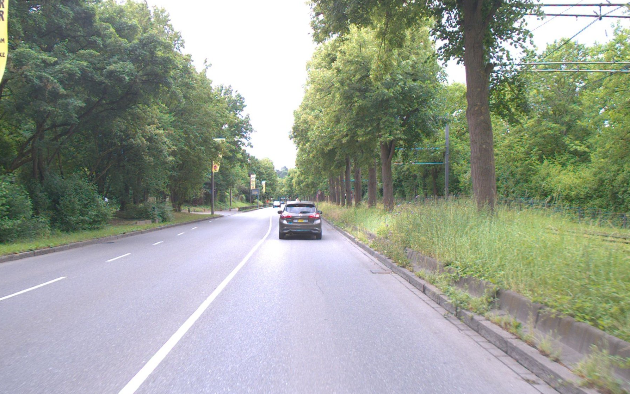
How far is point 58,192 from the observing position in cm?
2634

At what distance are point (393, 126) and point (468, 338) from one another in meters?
20.9

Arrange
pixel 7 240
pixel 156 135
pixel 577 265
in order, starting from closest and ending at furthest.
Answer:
pixel 577 265
pixel 7 240
pixel 156 135

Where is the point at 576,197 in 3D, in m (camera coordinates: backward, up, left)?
(-38.40, 0.00, -17.62)

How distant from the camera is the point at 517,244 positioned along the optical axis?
8.46 m

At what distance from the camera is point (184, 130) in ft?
130

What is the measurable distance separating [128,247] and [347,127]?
12621 millimetres

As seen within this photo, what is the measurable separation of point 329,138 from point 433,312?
1060 inches

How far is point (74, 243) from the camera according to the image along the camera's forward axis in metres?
20.3

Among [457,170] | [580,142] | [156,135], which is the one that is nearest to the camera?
[156,135]

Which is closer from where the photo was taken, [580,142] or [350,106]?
[350,106]

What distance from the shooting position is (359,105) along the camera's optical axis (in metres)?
27.2

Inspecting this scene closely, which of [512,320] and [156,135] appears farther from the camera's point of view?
[156,135]

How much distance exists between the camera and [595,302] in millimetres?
5792

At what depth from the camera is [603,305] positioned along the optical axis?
567 cm

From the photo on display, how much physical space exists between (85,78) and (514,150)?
38.1 metres

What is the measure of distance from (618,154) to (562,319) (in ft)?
108

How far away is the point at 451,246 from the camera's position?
1050 centimetres

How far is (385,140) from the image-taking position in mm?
26587

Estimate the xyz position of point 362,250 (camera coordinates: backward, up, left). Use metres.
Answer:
(-18.66, -1.66, -1.56)

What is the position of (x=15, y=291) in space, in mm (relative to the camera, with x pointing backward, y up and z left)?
(-9965, -1580, 5256)

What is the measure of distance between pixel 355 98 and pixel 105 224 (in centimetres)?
1372
